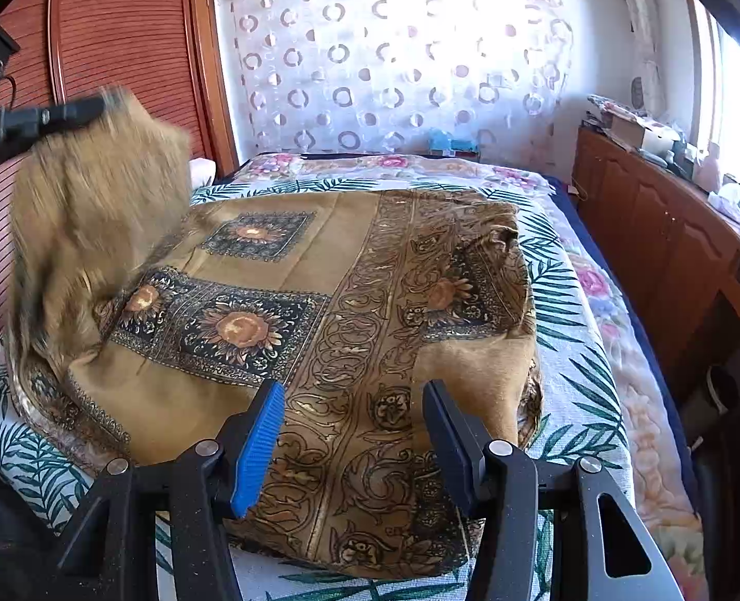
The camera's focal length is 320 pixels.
Measured from the camera, is the leaf-print cover located at x=574, y=315 farther than the surface at x=365, y=29?
1) No 2) Yes
1

Measured from the camera, is the surface at x=402, y=224 farther than the surface at x=575, y=328?
1) No 2) Yes
2

Measured from the camera, is the surface at x=444, y=68 farther than the surface at x=408, y=565?
1) No 2) Yes
2

Measured from the camera, is the surface at x=314, y=561 farther than the surface at x=274, y=366?
1) No 2) Yes
1

